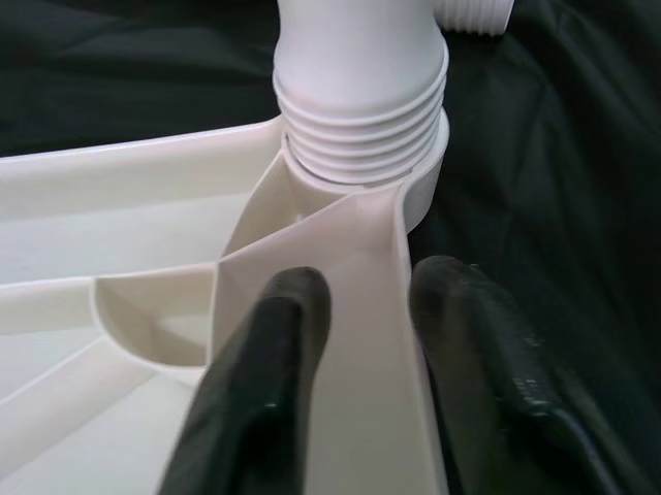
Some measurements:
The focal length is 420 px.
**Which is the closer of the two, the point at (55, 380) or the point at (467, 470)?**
the point at (467, 470)

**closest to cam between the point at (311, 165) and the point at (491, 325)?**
the point at (491, 325)

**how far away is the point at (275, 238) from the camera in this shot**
0.144 m

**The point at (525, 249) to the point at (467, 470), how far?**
0.110 m

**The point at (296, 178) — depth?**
0.143 m

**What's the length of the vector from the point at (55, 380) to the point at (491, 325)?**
0.123 m

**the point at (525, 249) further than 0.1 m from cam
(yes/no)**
yes

